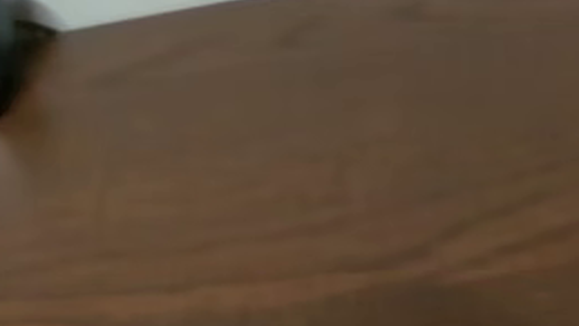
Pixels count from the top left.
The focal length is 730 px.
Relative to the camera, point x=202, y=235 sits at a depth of 372 mm.
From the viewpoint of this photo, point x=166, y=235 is 376 mm away.
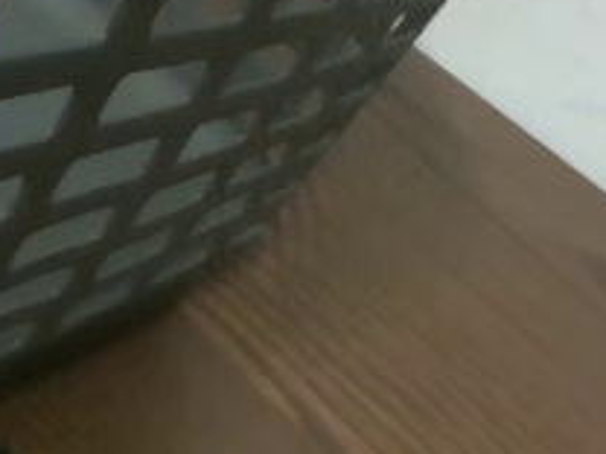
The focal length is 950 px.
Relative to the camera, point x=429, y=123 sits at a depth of 571 mm.
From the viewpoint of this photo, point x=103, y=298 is 268 mm away.
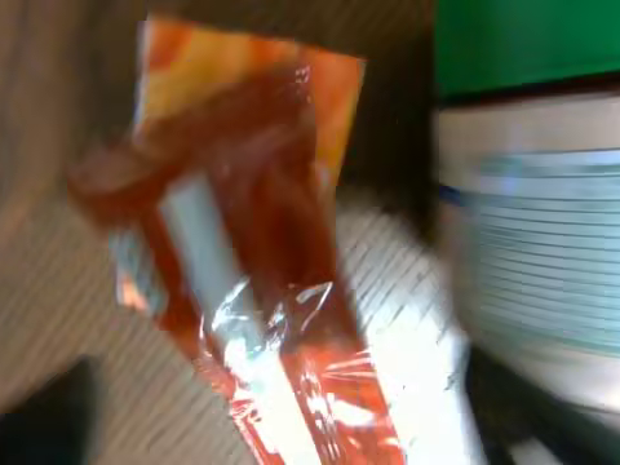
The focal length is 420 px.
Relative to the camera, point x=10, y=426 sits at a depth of 61 mm.
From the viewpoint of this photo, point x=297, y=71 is 94 mm away.
